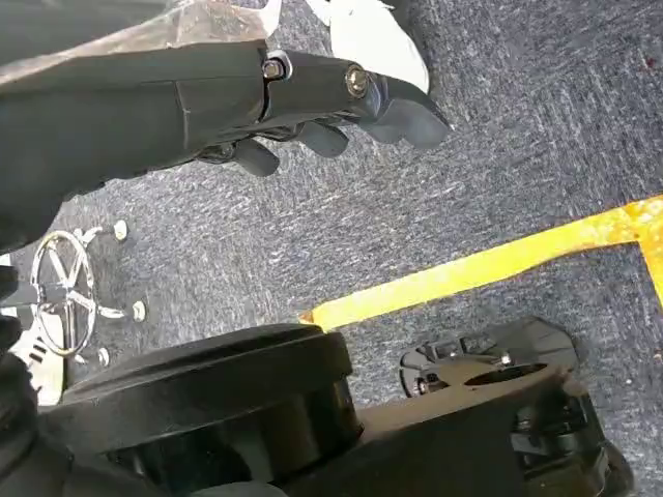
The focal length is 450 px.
Of point (x=552, y=316) and point (x=323, y=24), the camera is closer to point (x=552, y=316).
Between point (x=550, y=396) and point (x=140, y=223), the one closer to the camera is point (x=550, y=396).
In this image, the depth of point (x=297, y=39) is roughly 28.9 inches.
The direct distance between point (x=584, y=371) and point (x=140, y=223) works out to 35.2 inches.
